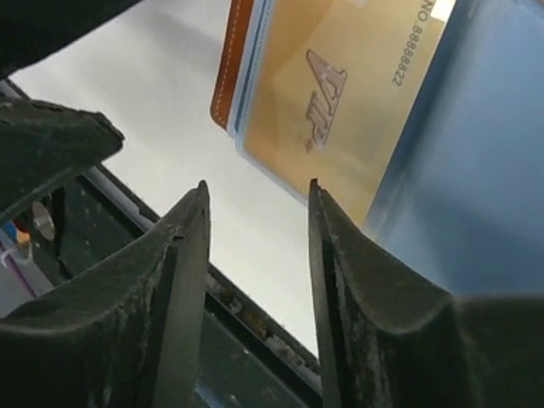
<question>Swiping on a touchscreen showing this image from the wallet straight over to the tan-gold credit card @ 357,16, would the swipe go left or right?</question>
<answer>left</answer>
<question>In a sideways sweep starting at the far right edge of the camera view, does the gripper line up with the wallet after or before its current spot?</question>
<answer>before</answer>
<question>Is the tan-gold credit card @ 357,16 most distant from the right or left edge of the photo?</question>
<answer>left</answer>
